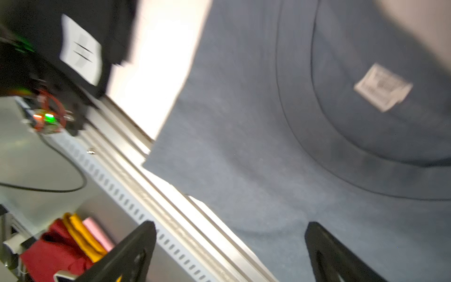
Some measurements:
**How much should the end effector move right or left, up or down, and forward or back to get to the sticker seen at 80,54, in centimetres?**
left 16 / up 9 / forward 13

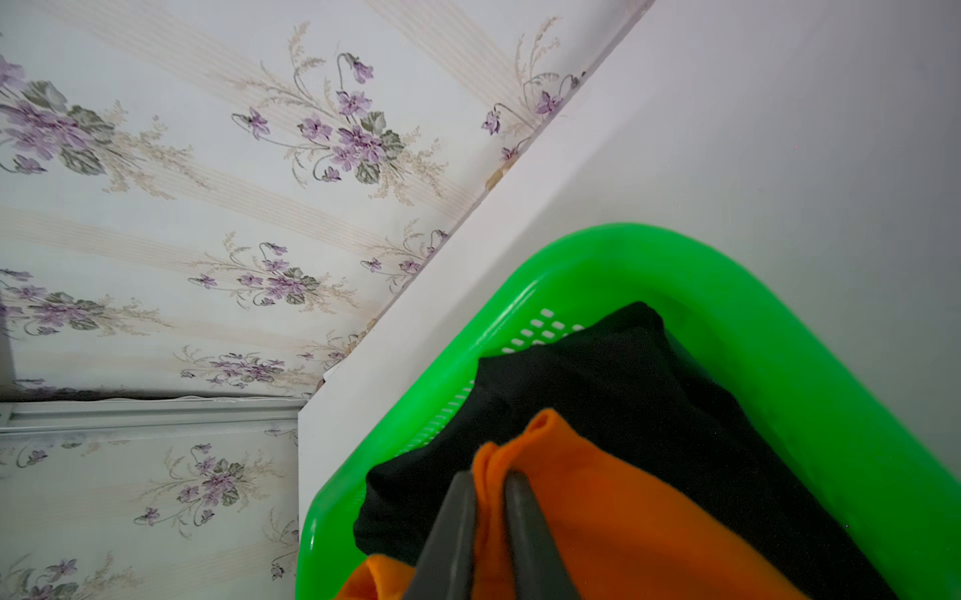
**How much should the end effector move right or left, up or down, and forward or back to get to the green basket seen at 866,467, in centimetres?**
right 9 / up 2 / back 1

